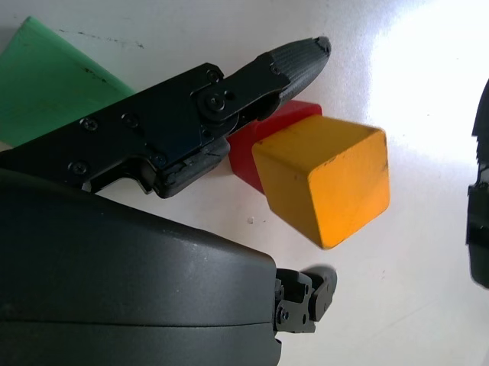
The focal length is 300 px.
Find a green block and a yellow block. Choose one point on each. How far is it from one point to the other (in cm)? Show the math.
Green block: at (53, 85), depth ≈ 11.7 cm
Yellow block: at (323, 167), depth ≈ 13.0 cm
Difference across the image ≈ 11.4 cm
Depth difference = 13.0 - 11.7 = 1.3 cm
Straight-line distance = √(difference across the image² + depth difference²) = √(11.4² + 1.3²) = 11.5 cm
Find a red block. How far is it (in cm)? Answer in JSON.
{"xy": [294, 110], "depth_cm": 17.1}
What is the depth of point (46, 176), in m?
0.07
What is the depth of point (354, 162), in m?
0.14
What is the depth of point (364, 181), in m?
0.15
